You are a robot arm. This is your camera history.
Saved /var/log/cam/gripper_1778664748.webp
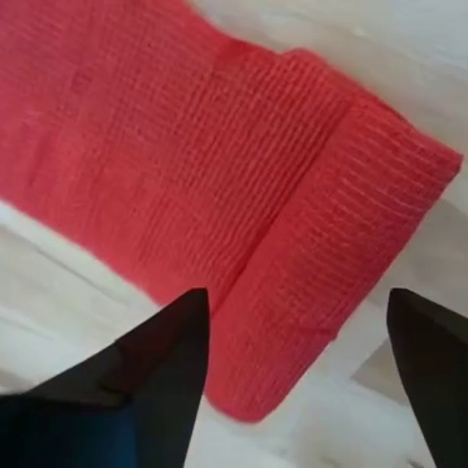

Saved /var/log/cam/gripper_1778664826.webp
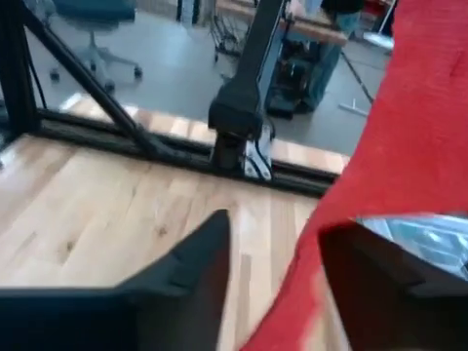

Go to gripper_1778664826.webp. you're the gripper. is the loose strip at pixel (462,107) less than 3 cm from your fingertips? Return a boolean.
false
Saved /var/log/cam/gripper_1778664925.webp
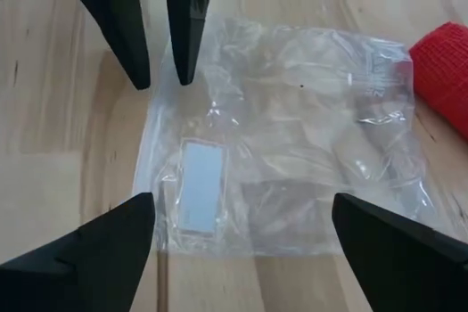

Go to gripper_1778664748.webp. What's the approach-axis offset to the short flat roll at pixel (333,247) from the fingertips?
about 0.8 cm
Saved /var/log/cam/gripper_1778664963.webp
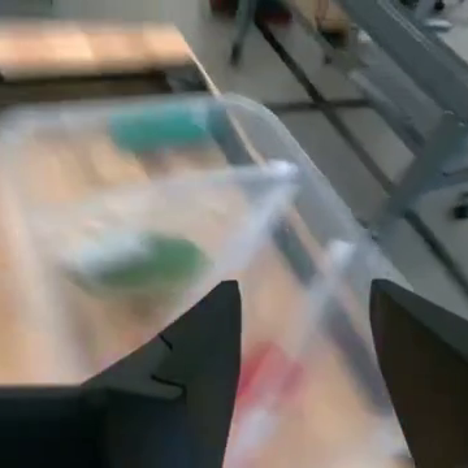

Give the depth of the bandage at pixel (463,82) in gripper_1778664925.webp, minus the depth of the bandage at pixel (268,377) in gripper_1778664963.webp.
-15.9 cm
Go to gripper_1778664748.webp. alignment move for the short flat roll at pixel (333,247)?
right by 0.8 cm / up by 1.2 cm
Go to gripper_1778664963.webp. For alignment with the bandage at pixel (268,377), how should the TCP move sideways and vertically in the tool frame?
left by 0.9 cm / down by 17.4 cm
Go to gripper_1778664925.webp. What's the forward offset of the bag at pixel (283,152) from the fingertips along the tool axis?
about 6.6 cm
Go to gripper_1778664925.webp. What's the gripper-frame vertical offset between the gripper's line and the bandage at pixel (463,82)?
up by 3.7 cm
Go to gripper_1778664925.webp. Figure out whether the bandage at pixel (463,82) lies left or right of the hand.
right
